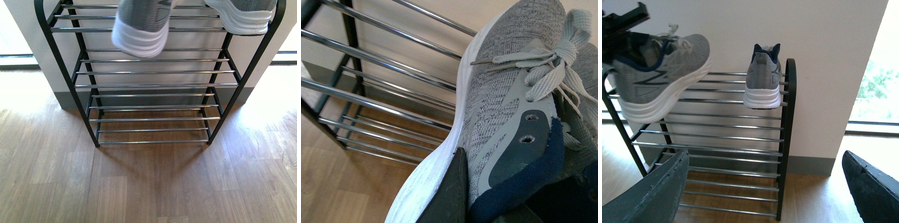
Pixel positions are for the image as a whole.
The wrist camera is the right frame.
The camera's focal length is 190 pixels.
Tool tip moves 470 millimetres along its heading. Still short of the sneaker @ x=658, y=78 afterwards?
Nope
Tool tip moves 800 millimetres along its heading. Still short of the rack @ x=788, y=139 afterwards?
Nope
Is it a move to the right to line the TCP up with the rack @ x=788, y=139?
Yep
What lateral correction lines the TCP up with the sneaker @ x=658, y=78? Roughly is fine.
Left: 16 centimetres
